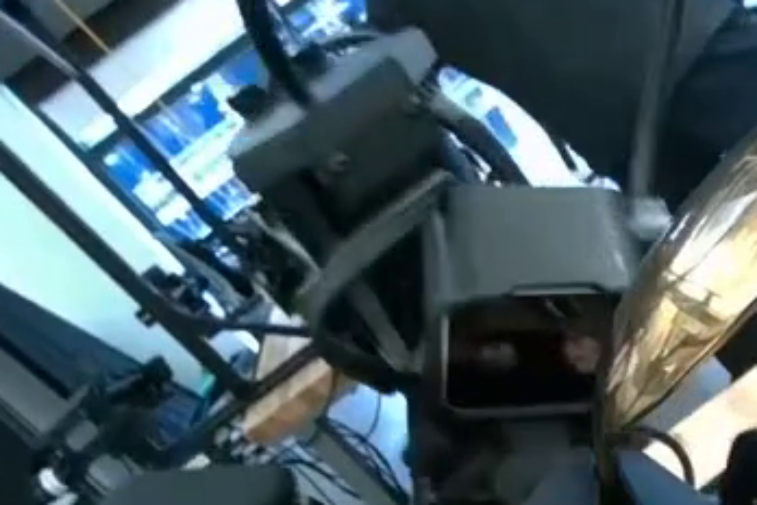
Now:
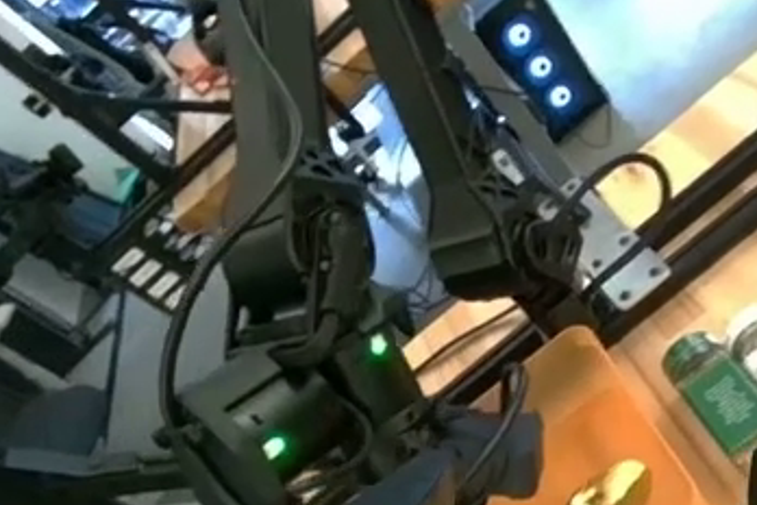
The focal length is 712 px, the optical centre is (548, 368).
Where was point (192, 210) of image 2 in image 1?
[262, 423]
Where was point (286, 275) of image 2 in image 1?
moved
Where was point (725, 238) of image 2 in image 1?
out of view
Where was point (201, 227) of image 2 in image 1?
[266, 439]
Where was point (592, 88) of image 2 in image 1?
hidden
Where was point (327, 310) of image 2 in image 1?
out of view
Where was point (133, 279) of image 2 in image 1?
hidden
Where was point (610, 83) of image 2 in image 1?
hidden
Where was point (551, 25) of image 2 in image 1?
hidden
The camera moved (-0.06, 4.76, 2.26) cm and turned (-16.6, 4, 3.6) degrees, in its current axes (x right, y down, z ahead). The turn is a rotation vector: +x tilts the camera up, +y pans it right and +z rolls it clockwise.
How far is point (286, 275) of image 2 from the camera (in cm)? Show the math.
Match in image 1: it moved, so can't triangulate
Depth by eye ≈ 36.2 cm
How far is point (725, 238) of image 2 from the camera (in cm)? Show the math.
Match in image 1: out of view, so can't triangulate
Depth by eye ≈ 57.0 cm
